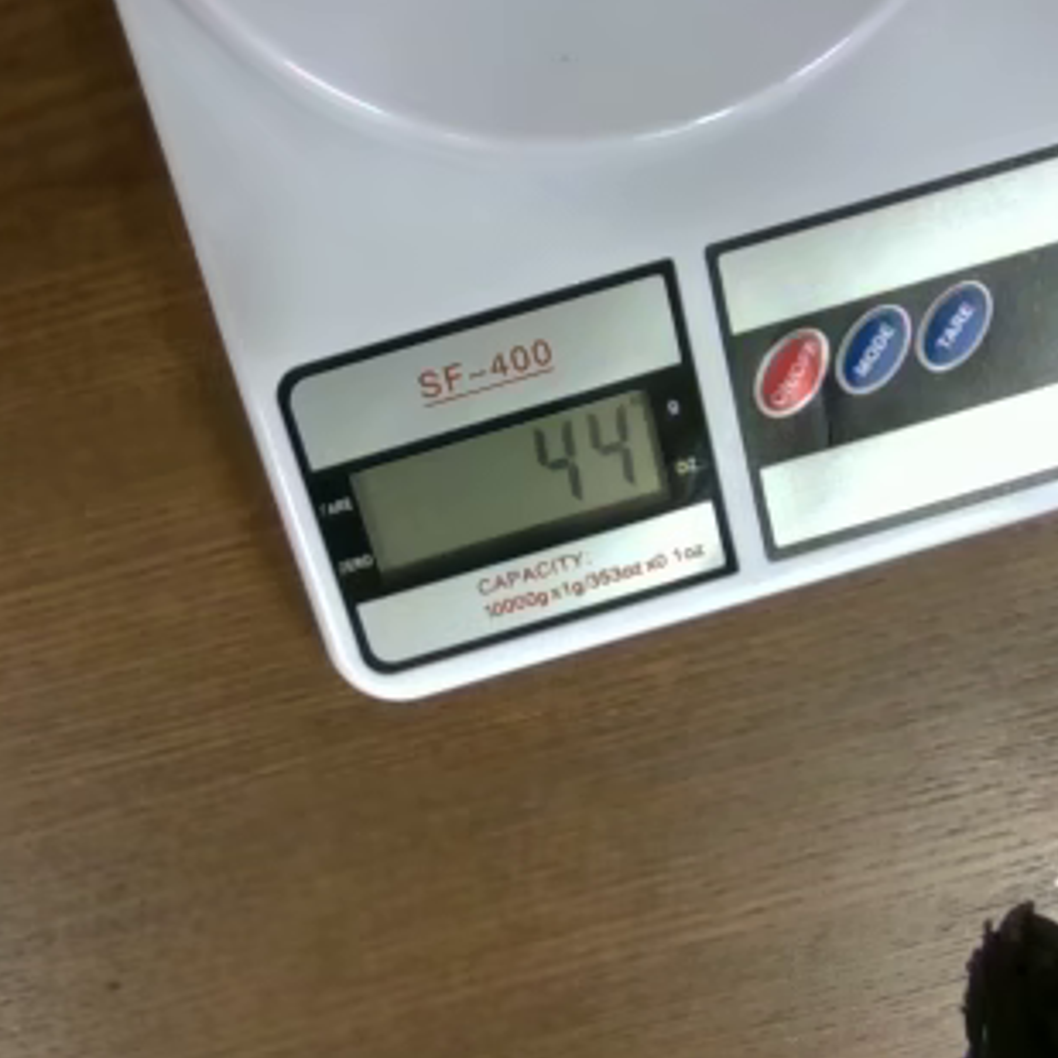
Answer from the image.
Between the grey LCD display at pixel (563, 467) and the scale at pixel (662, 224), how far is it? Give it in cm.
4.3 centimeters
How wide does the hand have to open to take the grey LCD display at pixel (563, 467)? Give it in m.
0.017 meters
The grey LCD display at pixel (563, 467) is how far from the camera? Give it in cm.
19.1 centimeters
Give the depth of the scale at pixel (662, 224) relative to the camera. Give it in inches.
7.1 inches
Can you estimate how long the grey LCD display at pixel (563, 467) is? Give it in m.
0.052 meters
